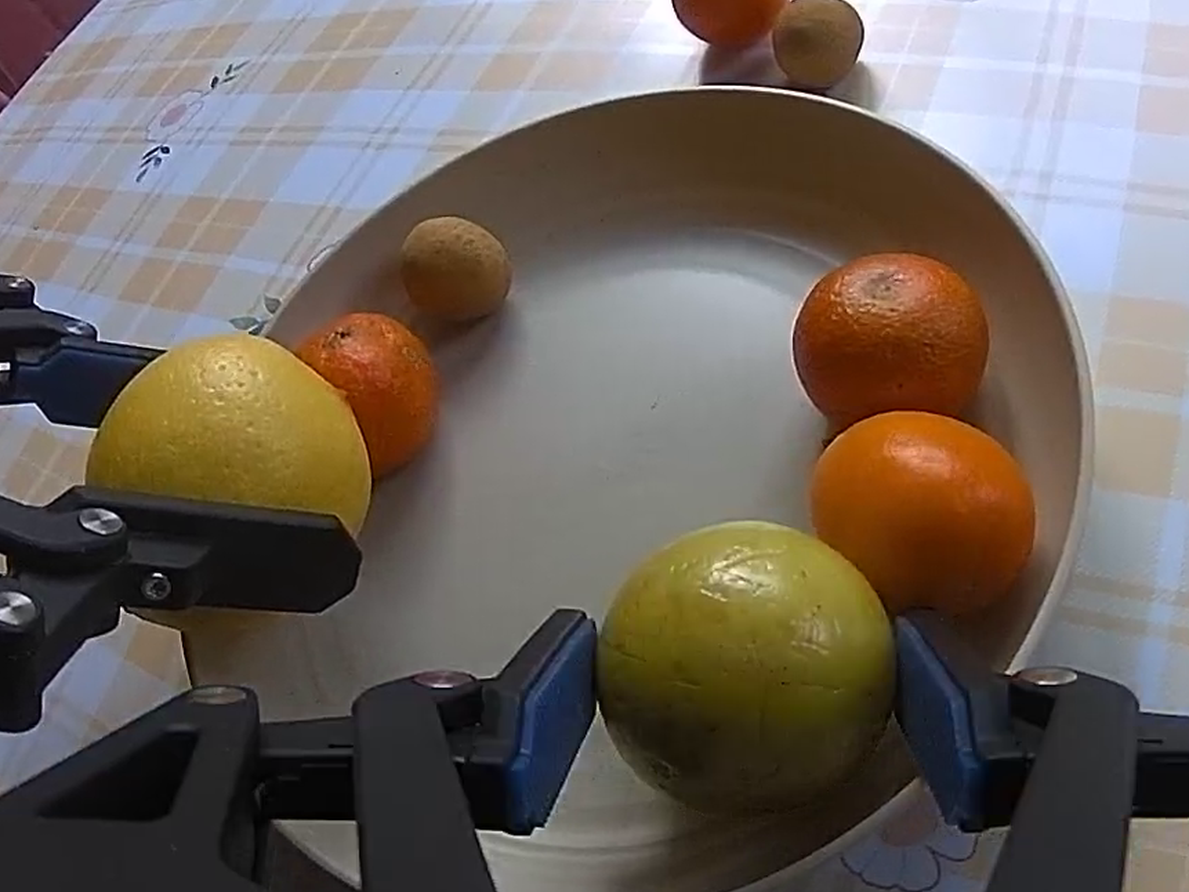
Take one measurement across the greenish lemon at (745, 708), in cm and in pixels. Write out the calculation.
Real span ≈ 4.0 cm
Endpoints: (745, 521), (745, 813)
Apparent span = 813 − 521 = 292 px
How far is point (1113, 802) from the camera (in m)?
0.072
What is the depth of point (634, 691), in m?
0.130
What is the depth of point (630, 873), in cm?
15.6
